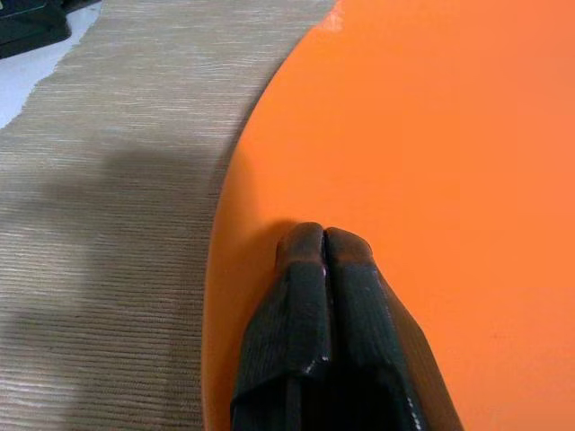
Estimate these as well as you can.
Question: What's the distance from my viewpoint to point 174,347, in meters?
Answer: 0.106 meters.

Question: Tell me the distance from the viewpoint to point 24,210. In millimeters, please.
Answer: 142 millimeters.

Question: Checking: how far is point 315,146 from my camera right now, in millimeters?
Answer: 136 millimeters.

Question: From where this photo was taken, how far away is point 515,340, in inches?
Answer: 3.6 inches.

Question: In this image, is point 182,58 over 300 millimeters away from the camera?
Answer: No.

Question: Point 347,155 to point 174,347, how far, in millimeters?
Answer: 85 millimeters.

